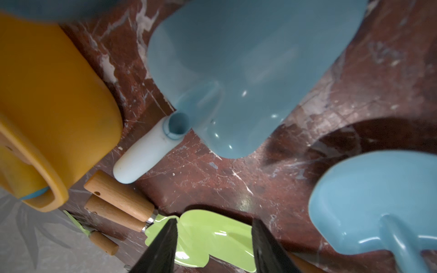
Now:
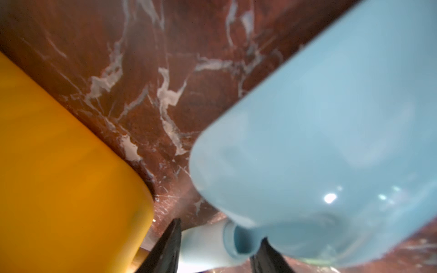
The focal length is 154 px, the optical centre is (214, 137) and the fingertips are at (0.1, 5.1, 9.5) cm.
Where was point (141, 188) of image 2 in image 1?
[113, 105]
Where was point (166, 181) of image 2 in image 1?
[135, 105]
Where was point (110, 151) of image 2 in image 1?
[90, 67]
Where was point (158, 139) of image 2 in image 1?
[132, 61]
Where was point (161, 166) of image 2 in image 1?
[133, 89]
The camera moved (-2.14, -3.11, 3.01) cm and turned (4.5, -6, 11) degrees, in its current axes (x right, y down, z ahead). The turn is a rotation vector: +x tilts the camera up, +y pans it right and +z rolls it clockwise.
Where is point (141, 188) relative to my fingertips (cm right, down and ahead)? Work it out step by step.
Match in image 1: (113, 105)
Lens distortion: small, but non-square pixels can throw off triangulation
Estimated depth ~ 10.3 cm
Right of the camera ~ -4.8 cm
Down from the camera ~ 3.2 cm
Offset = (right, down, depth) - fingertips = (-4.8, 3.2, 10.3) - (0.1, 5.1, 9.5) = (-4.9, -1.9, 0.8) cm
Would the fingertips close on that exact spot? maybe
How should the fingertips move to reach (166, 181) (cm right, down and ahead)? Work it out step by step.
Match in image 1: (135, 105)
Lens distortion: small, but non-square pixels can throw off triangulation
Estimated depth ~ 10.6 cm
Right of the camera = (x - centre x) * depth / focal length = (166 - 214) * 10.6 / 154 = -3.3 cm
Down from the camera = (y - centre y) * depth / focal length = (181 - 137) * 10.6 / 154 = 3.0 cm
Offset = (right, down, depth) - fingertips = (-3.3, 3.0, 10.6) - (0.1, 5.1, 9.5) = (-3.4, -2.1, 1.1) cm
Would the fingertips close on that exact spot? no
